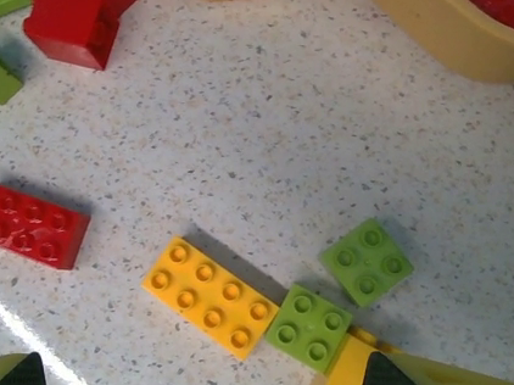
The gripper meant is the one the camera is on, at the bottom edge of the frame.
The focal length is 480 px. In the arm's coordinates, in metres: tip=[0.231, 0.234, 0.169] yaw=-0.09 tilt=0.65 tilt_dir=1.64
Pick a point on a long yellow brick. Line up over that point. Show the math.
Long yellow brick: at (210, 297)
Where the gripper would land: (238, 324)
Offset right in the picture ≈ -0.013 m
Offset up in the picture ≈ 0.013 m
Picture right, in the arm's axes = (cos(yaw), sin(yaw)) = (cos(-0.09), sin(-0.09)) = (0.996, -0.090)
Picture up, in the arm's axes = (-sin(yaw), cos(yaw)) = (0.090, 0.996)
Move = offset right × picture right + offset up × picture up = -0.013 × (0.996, -0.090) + 0.013 × (0.090, 0.996) = (-0.012, 0.014) m
New position = tip + move = (0.231, 0.234) + (-0.012, 0.014) = (0.219, 0.248) m
Distance to move = √((-0.012)² + 0.014²) = 0.018 m
Already lined up (within 0.02 m)? 0.018 < 0.02, so yes
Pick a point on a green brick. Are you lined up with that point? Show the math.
Green brick: at (312, 328)
Where the gripper would land: (238, 324)
Offset right in the picture ≈ 0.035 m
Offset up in the picture ≈ -0.002 m
Picture right, in the arm's axes = (cos(yaw), sin(yaw)) = (cos(-0.09), sin(-0.09)) = (0.996, -0.090)
Picture up, in the arm's axes = (-sin(yaw), cos(yaw)) = (0.090, 0.996)
Move = offset right × picture right + offset up × picture up = 0.035 × (0.996, -0.090) + (-0.002) × (0.090, 0.996) = (0.035, -0.005) m
New position = tip + move = (0.231, 0.234) + (0.035, -0.005) = (0.266, 0.229) m
Distance to move = √(0.035² + (-0.005)²) = 0.035 m
Lined up (within 0.02 m)? 0.035 ≥ 0.02, so no
